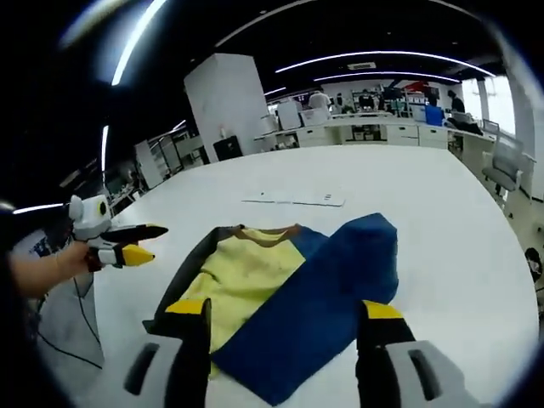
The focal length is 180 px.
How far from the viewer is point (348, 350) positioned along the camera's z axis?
142 mm

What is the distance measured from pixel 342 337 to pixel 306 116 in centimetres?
240.6

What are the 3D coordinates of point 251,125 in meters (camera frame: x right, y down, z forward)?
(-0.505, -1.569, 2.703)

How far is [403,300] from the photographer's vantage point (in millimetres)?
168

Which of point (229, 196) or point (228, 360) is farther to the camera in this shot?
point (229, 196)

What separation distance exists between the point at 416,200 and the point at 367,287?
0.287m

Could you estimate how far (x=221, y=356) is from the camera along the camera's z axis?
130 millimetres

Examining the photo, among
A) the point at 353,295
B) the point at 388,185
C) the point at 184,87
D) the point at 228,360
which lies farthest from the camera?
the point at 184,87

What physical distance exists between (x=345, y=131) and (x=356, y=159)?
404.8cm

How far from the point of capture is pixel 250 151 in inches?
109.72

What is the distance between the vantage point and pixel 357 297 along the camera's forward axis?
0.554ft

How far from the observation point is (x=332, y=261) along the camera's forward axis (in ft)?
0.576

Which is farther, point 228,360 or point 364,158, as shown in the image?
point 364,158

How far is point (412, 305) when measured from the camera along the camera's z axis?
0.513 ft

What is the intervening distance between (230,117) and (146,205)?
208.0cm

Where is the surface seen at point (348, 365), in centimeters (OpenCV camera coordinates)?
(6.9, 15.0, 12.8)

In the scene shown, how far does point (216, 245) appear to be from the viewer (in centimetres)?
33.8
